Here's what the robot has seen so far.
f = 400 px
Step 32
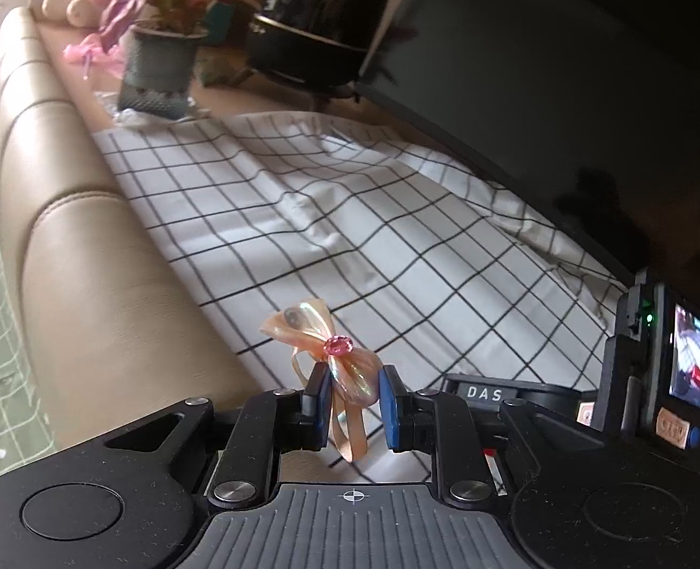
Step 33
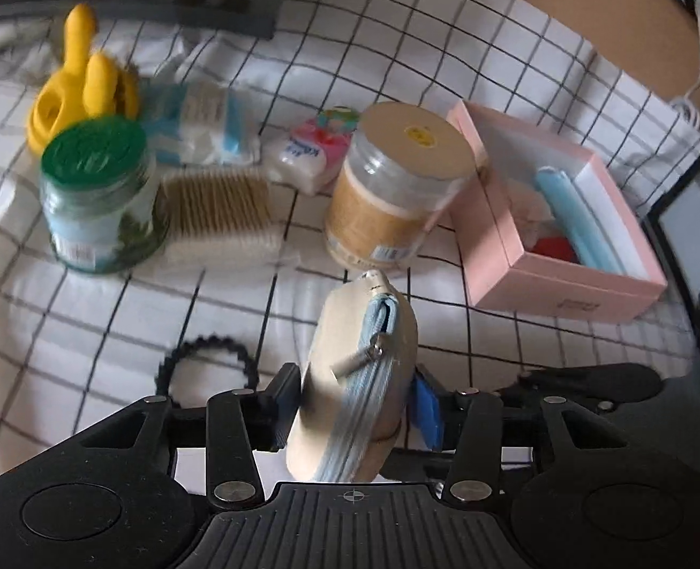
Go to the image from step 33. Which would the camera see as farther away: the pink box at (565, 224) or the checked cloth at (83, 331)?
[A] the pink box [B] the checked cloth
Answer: A
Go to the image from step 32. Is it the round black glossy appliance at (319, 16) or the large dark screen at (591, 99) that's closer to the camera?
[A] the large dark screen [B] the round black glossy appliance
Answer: A
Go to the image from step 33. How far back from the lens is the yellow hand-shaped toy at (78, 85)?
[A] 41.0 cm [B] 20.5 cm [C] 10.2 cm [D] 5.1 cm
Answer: B
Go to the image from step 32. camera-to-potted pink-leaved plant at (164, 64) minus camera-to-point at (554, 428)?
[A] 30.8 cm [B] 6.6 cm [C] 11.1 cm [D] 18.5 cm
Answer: A
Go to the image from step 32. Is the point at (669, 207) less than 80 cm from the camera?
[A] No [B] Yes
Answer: B
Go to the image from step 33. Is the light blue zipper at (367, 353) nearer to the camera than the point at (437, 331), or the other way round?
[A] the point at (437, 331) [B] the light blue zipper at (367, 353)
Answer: B
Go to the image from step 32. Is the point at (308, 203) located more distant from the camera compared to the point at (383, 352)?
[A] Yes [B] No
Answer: A
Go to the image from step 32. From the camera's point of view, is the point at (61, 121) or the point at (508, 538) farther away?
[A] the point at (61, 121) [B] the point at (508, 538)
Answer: A
